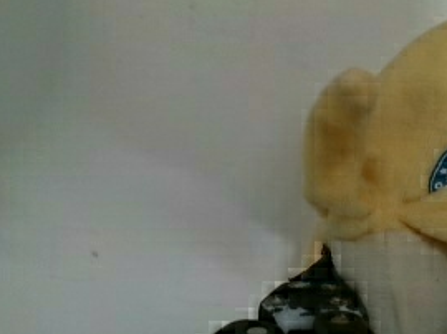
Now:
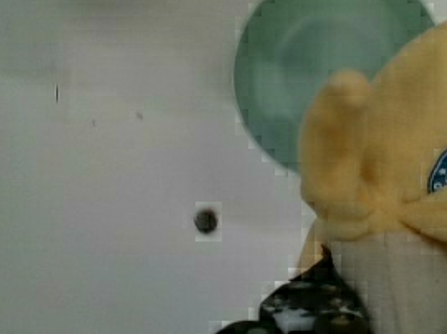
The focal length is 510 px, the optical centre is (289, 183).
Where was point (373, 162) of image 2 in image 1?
moved
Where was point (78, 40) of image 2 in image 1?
out of view
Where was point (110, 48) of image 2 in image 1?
out of view
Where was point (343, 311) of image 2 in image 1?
on the gripper
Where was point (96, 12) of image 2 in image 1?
out of view
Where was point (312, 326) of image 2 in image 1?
on the gripper
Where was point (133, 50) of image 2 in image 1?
out of view
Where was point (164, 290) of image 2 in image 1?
out of view
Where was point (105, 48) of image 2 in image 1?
out of view
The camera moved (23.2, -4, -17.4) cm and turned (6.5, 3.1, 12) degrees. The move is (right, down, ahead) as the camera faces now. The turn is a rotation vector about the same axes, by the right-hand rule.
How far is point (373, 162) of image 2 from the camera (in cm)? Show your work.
Match in image 1: it moved, so can't triangulate
Depth by eye ≈ 16.3 cm
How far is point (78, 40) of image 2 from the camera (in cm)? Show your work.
Match in image 1: out of view, so can't triangulate
Depth by eye ≈ 38.9 cm
